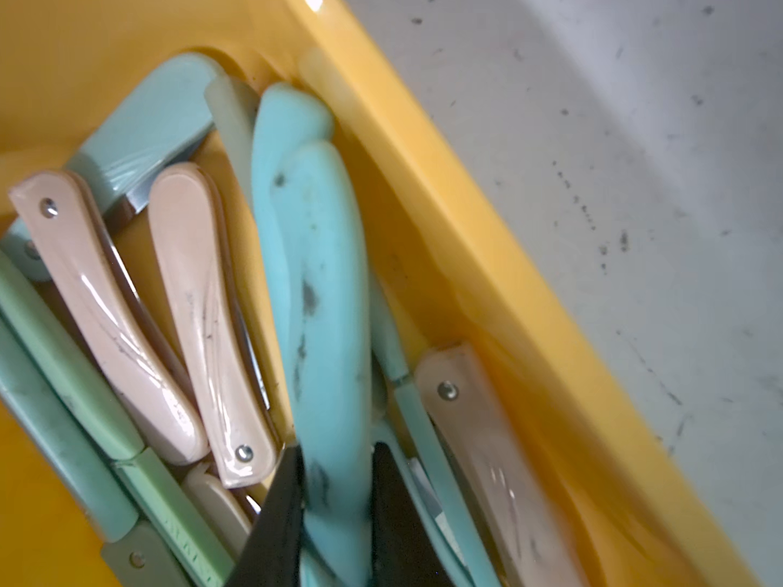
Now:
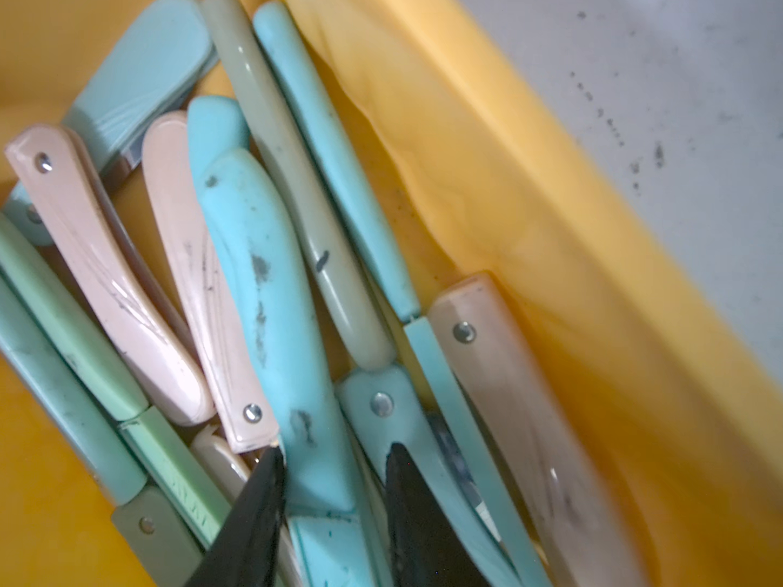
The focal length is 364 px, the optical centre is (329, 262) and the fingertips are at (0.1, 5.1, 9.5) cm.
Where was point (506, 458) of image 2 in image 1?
[480, 503]
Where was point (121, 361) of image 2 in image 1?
[118, 402]
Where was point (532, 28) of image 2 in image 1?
[521, 119]
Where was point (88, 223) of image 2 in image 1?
[92, 267]
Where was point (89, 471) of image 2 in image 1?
[81, 508]
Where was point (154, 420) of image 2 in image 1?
[149, 461]
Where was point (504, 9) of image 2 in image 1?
[498, 100]
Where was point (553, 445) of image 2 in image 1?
[522, 494]
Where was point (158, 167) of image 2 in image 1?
[165, 216]
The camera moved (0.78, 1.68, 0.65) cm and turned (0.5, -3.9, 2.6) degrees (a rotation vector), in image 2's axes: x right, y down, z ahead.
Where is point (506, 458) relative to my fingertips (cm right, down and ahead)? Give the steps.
In image 1: (480, 503)
Lens distortion: small, but non-square pixels can throw off triangulation
Estimated depth: about 9.7 cm
Right of the camera: about 4.7 cm
Down from the camera: about 4.9 cm
From the fingertips = (right, down, depth) - fingertips = (4.7, 4.9, 9.7) - (0.1, 5.1, 9.5) = (4.6, -0.2, 0.2) cm
Between the fingers? maybe
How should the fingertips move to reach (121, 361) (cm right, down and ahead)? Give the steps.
In image 1: (118, 402)
Lens distortion: small
With the camera's turn undone = (118, 402) rotated by (-0.5, 3.9, -2.6) degrees = (156, 409)
Disparity in y = 409 - 361 = 48 px
Pixels from centre = 409 - 262 = 147 px
Depth = (focal length * move down - pixels from centre * move ahead) / disparity = (364 * 1.68 - 147 * 0.65) / 48 = (611.52 - 95.55) / 48 = 515.97 / 48 = 10.7 cm
Right of the camera = (x - centre x) * depth / focal length = (121 - 329) * 10.7 / 364 = -6.1 cm
Down from the camera = (y - centre y) * depth / focal length = (361 - 262) * 10.7 / 364 = 2.9 cm
From the fingertips = (right, down, depth) - fingertips = (-6.1, 2.9, 10.7) - (0.1, 5.1, 9.5) = (-6.2, -2.2, 1.2) cm
Between the fingers? no
